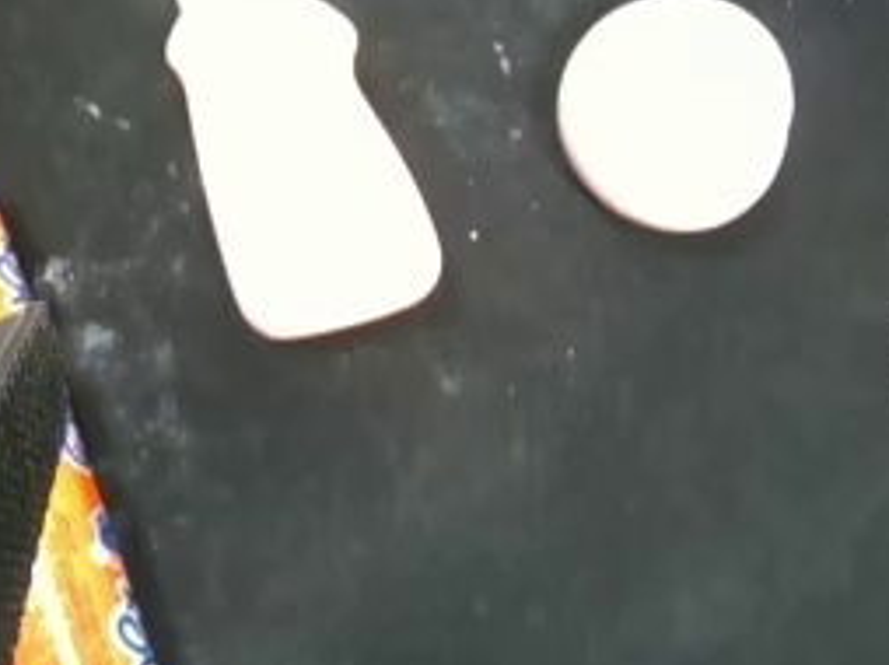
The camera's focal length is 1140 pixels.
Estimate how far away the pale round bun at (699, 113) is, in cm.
32.6
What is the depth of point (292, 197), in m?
0.285
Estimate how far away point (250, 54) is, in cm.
29.8
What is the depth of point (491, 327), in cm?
31.5
